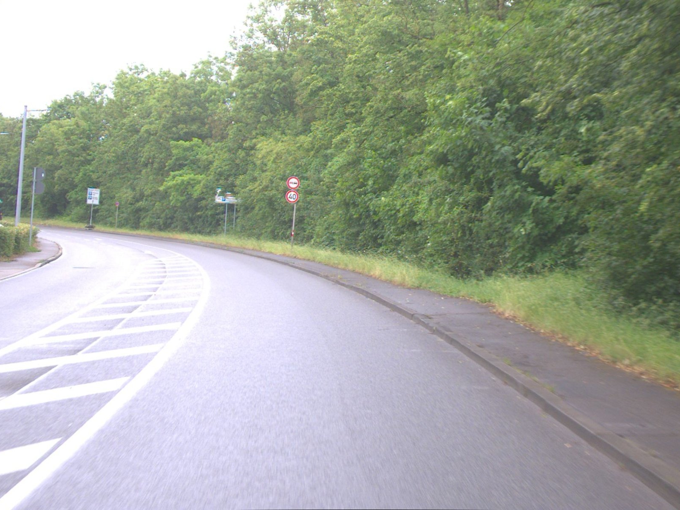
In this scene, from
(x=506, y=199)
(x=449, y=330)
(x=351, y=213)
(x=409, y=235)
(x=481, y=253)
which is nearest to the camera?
(x=449, y=330)

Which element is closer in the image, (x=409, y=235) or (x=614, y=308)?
(x=614, y=308)

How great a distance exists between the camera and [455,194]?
3711 centimetres

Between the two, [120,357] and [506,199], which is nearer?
[120,357]

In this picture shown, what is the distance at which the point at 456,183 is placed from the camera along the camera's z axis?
120 feet

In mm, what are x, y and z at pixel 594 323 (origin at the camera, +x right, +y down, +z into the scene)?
(3213, 851, 18322)

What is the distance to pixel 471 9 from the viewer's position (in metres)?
49.7

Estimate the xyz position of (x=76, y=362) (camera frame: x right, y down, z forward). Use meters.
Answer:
(-2.98, 1.20, 16.48)

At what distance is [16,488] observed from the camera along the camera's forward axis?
27.9ft

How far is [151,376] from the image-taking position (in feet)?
49.2

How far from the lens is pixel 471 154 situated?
107ft

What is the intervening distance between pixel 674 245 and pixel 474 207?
1700 cm

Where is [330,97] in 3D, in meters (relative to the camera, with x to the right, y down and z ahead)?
(-0.51, -8.40, 78.16)

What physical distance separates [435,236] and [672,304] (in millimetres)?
24830

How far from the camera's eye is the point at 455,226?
3729cm

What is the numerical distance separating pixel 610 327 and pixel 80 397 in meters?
6.96

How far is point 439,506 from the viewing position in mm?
8245

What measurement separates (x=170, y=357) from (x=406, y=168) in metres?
34.0

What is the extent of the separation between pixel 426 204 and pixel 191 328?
80.4 feet

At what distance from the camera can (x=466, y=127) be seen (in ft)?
117

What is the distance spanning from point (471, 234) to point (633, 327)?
18684 mm

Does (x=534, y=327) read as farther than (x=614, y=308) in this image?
Yes

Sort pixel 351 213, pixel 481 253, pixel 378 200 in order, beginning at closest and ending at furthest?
pixel 481 253, pixel 378 200, pixel 351 213
